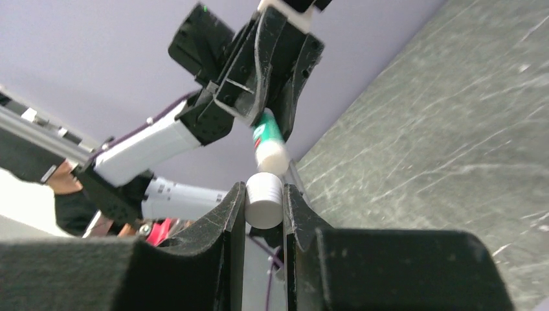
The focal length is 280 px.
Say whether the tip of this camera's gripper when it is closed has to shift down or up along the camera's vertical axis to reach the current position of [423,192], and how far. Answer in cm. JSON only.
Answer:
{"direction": "down", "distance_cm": 4.2}

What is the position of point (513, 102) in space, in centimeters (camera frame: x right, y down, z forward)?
(34.6, -7.7, 41.1)

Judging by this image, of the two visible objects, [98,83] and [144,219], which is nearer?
[144,219]

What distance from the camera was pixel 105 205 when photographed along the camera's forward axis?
459 millimetres

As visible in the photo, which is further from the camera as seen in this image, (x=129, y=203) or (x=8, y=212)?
(x=8, y=212)

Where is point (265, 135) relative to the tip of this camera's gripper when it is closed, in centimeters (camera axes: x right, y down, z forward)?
(-0.3, -3.1, 3.5)

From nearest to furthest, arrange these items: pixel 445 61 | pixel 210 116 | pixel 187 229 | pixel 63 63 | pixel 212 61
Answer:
pixel 187 229 → pixel 212 61 → pixel 210 116 → pixel 445 61 → pixel 63 63

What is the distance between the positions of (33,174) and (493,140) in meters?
1.081

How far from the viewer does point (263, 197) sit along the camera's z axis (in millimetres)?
130

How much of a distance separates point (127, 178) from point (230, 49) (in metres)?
0.276

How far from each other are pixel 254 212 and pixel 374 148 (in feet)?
1.680

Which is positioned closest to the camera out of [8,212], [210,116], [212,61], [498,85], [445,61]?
[212,61]

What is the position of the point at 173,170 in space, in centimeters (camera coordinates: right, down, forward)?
(-30.1, 4.5, 79.9)

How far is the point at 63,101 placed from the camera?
0.705m

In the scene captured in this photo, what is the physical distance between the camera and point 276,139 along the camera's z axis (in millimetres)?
178

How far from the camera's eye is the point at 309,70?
10.29 inches

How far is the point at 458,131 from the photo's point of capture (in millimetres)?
457

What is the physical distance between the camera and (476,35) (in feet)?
1.775

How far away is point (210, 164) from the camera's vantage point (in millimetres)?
808

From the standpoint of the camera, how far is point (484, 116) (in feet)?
1.429

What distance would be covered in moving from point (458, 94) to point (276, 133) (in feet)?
1.497

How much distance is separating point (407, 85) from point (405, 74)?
43 millimetres

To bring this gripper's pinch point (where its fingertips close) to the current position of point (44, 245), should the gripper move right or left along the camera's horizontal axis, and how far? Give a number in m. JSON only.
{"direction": "left", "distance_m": 0.022}

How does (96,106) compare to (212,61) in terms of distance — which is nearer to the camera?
(212,61)

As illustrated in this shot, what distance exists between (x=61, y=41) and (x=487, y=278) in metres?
0.861

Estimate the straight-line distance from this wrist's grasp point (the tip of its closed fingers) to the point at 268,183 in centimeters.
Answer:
1.0

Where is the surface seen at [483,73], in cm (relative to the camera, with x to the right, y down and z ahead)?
(35.2, -13.9, 48.0)
